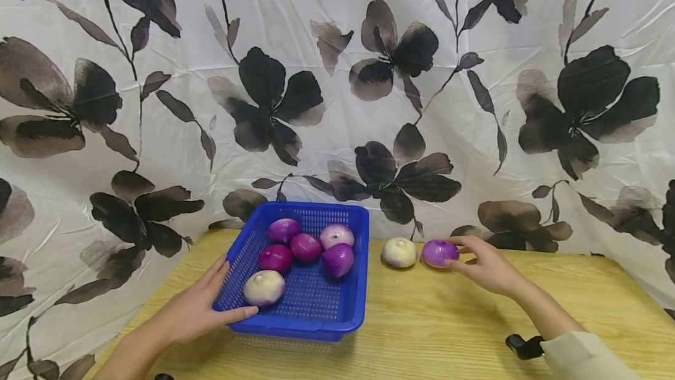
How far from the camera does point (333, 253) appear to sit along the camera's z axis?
0.61 metres

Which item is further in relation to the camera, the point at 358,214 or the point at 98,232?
the point at 358,214

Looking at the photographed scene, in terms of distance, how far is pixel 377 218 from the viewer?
746 mm

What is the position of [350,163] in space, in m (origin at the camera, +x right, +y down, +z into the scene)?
(0.028, -0.064, 0.659)

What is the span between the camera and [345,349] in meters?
0.52

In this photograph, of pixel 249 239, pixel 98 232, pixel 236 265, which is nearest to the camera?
pixel 98 232

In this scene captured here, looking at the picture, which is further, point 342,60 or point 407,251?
point 407,251

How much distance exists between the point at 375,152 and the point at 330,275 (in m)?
0.30

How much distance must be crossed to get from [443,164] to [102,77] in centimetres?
60.1

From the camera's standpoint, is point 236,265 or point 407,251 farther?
point 407,251

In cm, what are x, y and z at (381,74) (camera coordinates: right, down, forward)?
(8.1, -23.5, 54.9)

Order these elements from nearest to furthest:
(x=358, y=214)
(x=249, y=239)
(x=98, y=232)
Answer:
(x=98, y=232) < (x=249, y=239) < (x=358, y=214)

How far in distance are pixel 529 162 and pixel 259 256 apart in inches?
23.87

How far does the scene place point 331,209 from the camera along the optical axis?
75.2 cm

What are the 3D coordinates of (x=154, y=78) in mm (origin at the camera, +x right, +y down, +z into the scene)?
(-307, -209, 500)

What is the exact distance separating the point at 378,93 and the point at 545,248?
0.57m

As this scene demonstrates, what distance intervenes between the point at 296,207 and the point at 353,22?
1.517 feet

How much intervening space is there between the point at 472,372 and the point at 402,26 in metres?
0.61

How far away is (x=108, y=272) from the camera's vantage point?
0.50m

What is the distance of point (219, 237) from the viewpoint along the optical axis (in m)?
0.80

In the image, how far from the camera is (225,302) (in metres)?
0.53

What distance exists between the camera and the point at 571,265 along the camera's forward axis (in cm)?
68.7

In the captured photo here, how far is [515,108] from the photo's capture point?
56.5 cm
